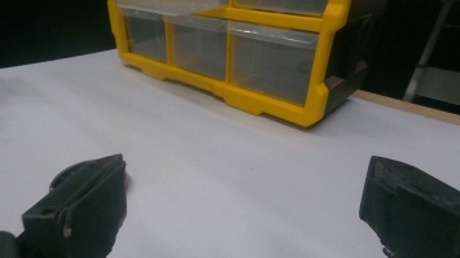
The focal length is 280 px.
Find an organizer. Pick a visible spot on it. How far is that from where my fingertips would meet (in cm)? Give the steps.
Where the fingertips would meet: at (236, 170), depth ≈ 11.2 cm
Organizer: at (268, 52), depth ≈ 32.6 cm
Forward = object depth - fingertip depth = 32.6 - 11.2 = 21.4 cm
Right of the fingertips ≈ 5.4 cm
Down from the fingertips ≈ -12.4 cm
Straight-line distance = sqrt(forward^2 + right^2 + down^2) = sqrt(21.4^2 + 5.4^2 + (-12.4)^2) = 25.3 cm
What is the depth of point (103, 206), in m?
0.076
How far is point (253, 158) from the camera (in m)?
0.284
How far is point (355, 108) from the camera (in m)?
0.389
